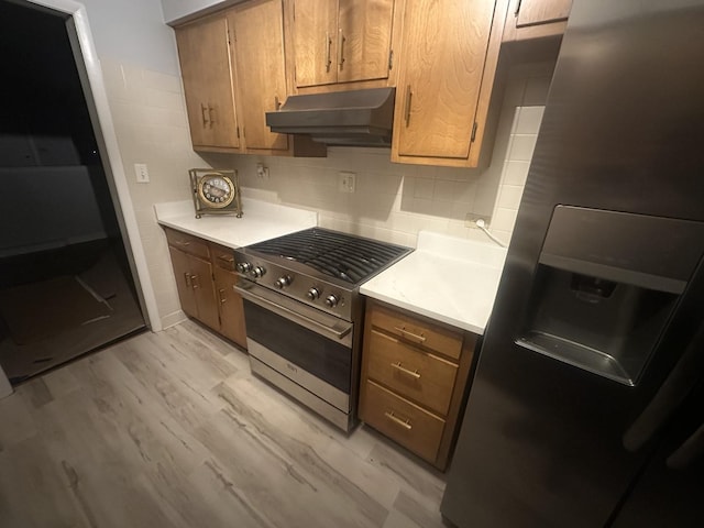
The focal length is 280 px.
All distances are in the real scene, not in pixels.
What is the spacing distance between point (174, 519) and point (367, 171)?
6.00ft

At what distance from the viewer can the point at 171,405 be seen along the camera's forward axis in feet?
5.23

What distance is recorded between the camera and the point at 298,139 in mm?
1555

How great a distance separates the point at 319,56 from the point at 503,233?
3.87 ft

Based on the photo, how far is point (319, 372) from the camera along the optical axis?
138 cm

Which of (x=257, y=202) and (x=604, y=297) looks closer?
(x=604, y=297)

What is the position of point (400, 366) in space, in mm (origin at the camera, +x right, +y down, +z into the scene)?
(205, 430, 1172)

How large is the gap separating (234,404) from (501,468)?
1.37m

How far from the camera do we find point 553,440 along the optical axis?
0.79 meters

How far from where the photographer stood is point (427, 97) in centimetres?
107

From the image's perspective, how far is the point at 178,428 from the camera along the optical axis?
147 cm

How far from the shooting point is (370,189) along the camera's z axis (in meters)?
1.65

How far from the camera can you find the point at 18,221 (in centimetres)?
347

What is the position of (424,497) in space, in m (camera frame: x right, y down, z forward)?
(0.32, 1.03, 1.23)

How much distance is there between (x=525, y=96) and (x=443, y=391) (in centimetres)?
123

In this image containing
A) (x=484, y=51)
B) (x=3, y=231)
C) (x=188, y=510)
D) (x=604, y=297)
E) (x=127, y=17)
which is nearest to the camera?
(x=604, y=297)

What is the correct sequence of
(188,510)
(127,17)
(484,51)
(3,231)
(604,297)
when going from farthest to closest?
1. (3,231)
2. (127,17)
3. (188,510)
4. (484,51)
5. (604,297)

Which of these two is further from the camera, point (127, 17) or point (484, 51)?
point (127, 17)

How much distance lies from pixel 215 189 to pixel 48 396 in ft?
5.17

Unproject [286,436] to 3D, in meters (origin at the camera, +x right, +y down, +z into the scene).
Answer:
(-0.34, 0.90, 1.46)

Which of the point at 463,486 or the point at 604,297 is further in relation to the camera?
the point at 463,486

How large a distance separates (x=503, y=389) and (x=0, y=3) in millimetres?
3222

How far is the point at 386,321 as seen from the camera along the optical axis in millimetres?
1146
